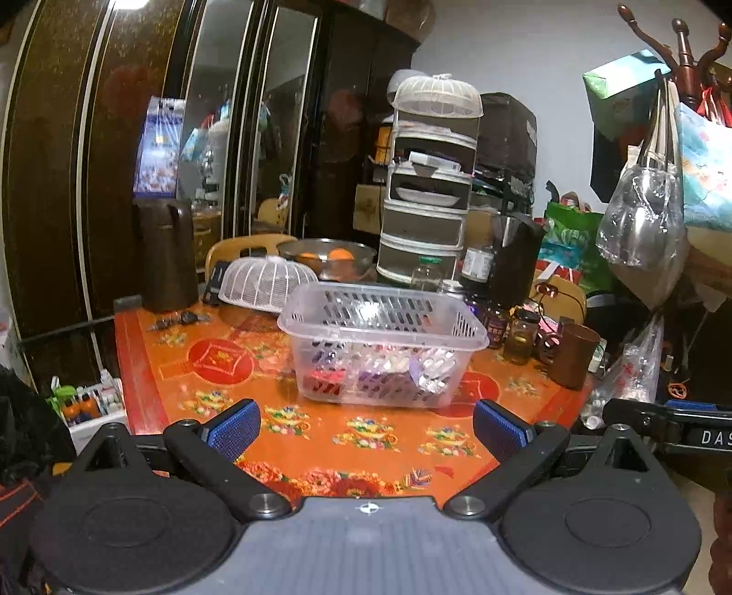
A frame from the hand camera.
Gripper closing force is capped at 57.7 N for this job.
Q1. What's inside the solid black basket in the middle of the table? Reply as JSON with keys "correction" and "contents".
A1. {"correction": "the basket is clear plastic with slots, not solid black", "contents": "assorted small items, some white, purple and red"}

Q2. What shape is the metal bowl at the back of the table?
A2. Round

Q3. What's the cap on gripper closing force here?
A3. The gripper closing force is capped at 57.7 N.

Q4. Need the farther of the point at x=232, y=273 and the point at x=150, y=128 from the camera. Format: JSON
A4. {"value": "point at x=150, y=128"}

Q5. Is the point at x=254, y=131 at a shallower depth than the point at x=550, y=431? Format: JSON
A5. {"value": false}

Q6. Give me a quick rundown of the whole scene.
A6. A cluttered indoor room with a table under an orange floral cover, holding a plastic basket, jars, a mug and a metal bowl. Behind it are a tall dark cabinet with mirrored panels and a stack of white drawers or shelves. Bags hang from a wooden stand on the right, and the black gripper fingers are in the foreground.

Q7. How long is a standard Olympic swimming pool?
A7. 50 metres

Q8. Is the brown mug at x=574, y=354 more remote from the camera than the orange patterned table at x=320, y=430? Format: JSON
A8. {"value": true}

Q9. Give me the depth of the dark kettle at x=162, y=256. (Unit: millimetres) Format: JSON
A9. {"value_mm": 672}

